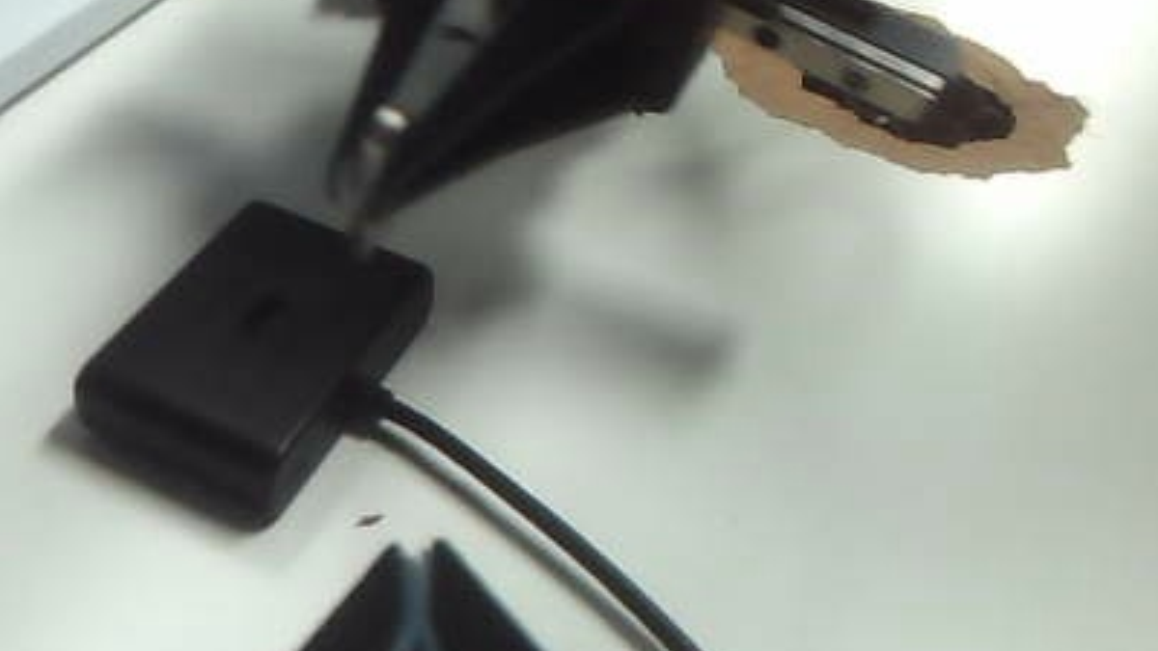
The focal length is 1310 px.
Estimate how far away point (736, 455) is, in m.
0.304
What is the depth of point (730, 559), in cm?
28.4
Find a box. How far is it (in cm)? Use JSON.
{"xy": [256, 357], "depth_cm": 28.8}
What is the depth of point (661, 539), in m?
0.286
